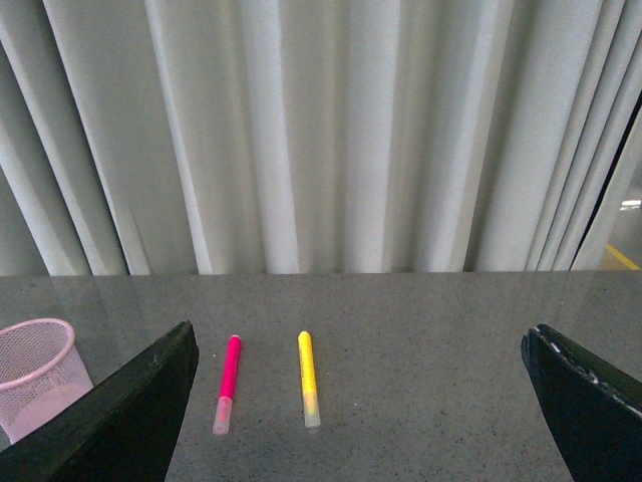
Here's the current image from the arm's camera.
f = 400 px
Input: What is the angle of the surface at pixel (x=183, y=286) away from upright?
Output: 90°
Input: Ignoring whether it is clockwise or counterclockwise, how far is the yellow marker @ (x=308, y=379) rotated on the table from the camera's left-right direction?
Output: 84°
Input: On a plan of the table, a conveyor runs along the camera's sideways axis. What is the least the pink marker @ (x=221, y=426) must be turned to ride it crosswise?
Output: 3°
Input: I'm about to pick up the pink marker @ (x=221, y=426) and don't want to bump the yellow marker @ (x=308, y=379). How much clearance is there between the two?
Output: 3in
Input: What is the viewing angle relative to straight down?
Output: 63°
